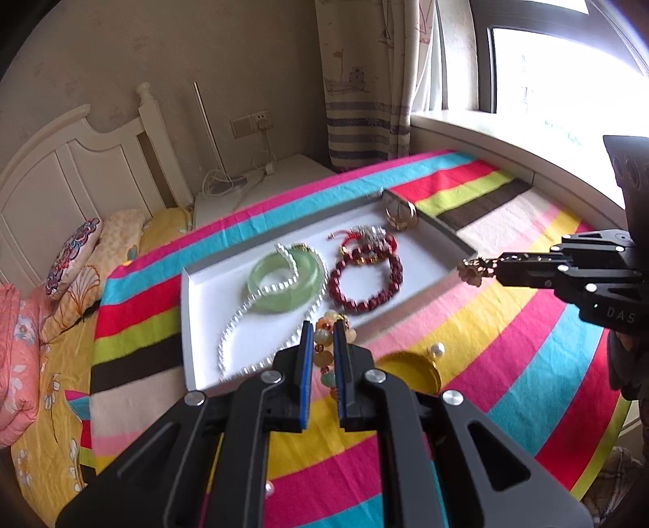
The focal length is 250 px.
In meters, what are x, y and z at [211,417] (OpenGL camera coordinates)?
(-0.035, -0.047, -0.062)

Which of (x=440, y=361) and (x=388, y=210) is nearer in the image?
(x=440, y=361)

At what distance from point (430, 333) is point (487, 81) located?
99.0cm

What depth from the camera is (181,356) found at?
0.217 m

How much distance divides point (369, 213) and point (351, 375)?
0.284m

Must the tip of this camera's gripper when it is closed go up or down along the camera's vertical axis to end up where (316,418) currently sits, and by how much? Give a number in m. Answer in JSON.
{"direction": "down", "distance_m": 0.079}

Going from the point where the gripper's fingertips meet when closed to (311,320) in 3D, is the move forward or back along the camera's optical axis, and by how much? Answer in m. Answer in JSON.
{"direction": "forward", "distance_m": 0.097}

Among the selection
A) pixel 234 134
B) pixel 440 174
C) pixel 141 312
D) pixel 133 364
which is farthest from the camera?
pixel 234 134

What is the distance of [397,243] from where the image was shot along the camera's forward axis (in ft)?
0.944

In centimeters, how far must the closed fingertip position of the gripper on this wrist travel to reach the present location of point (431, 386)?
10.7

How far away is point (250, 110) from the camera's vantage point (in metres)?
0.865

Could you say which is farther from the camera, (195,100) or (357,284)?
(195,100)

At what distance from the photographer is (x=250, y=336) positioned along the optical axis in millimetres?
224

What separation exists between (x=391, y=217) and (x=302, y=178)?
61.2cm

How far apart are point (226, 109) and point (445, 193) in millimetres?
916

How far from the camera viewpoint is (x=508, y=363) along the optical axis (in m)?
0.160

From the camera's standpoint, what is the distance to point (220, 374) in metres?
0.195

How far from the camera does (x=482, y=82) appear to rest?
0.603 meters

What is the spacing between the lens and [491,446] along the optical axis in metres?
0.044

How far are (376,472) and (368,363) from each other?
0.368 ft

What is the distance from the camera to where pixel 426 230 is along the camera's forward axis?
28.3cm

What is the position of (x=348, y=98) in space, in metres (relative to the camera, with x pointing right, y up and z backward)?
(0.085, 0.572, -0.706)

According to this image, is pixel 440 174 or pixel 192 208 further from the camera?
pixel 192 208

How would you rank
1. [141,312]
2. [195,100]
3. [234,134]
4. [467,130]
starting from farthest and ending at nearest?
[234,134] > [195,100] > [467,130] > [141,312]

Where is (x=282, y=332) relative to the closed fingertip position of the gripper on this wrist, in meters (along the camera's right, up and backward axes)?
(-0.038, -0.025, -0.093)

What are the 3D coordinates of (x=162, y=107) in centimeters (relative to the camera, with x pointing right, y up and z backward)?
(-64.0, 63.1, -68.3)

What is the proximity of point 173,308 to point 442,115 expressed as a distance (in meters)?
0.792
